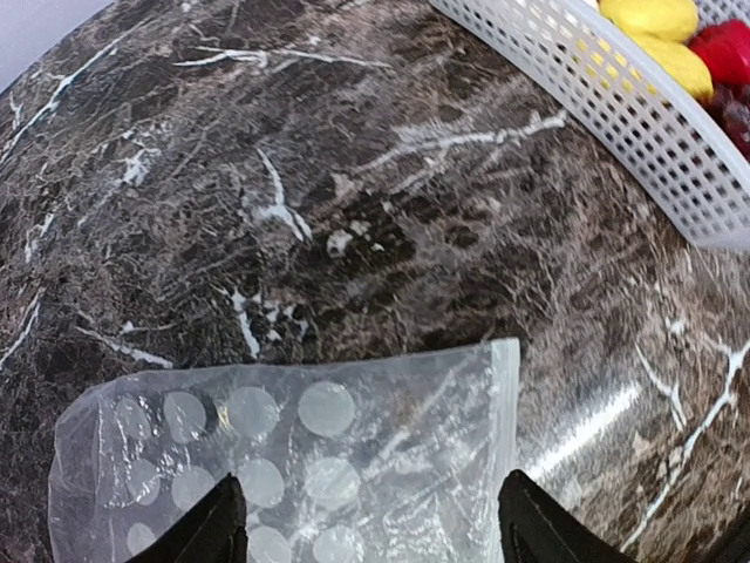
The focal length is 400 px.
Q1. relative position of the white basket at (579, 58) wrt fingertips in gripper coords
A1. 4.4in right, 5.0in up and 5.7in forward.

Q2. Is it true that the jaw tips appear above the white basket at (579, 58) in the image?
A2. No.

